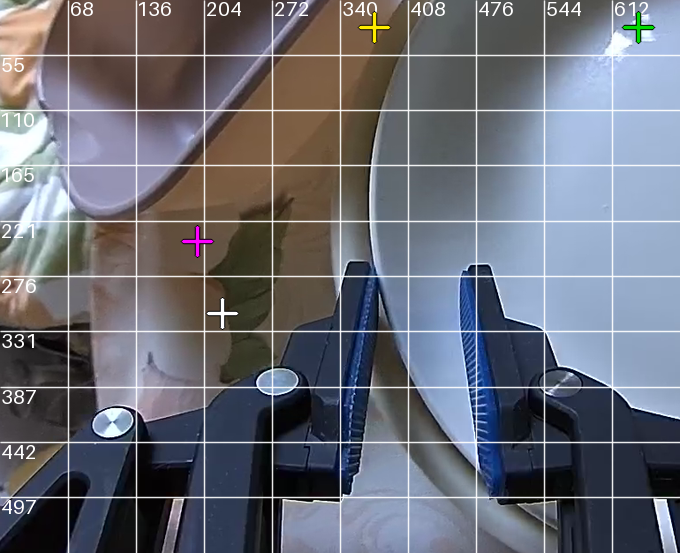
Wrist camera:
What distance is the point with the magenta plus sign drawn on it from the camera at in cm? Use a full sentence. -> The z-distance from the camera to the point with the magenta plus sign drawn on it is 22 cm.
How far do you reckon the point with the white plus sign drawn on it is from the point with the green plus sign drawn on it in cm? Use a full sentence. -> As the crow flies, the point with the white plus sign drawn on it to the point with the green plus sign drawn on it is 17 cm.
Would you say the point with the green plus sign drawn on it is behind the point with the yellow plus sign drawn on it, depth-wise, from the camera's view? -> No.
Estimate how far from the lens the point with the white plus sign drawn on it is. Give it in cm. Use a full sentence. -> The estimated depth of the point with the white plus sign drawn on it from the camera is 21 cm.
